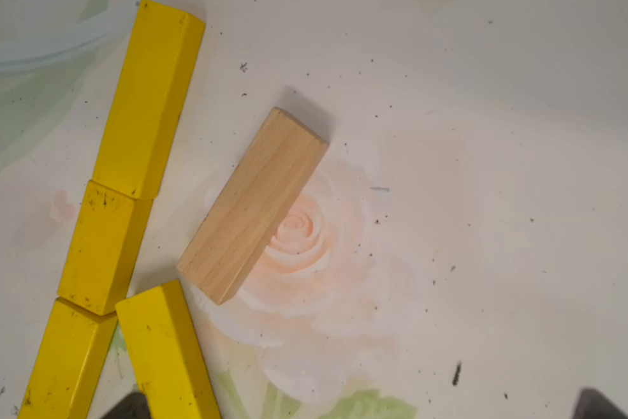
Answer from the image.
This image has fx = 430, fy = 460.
length of the tan wooden block at pixel (276, 168) (inches)	3.6
the shorter yellow block at pixel (157, 324) distance from lens (inches)	8.4
breadth of the tan wooden block at pixel (276, 168) (inches)	1.3
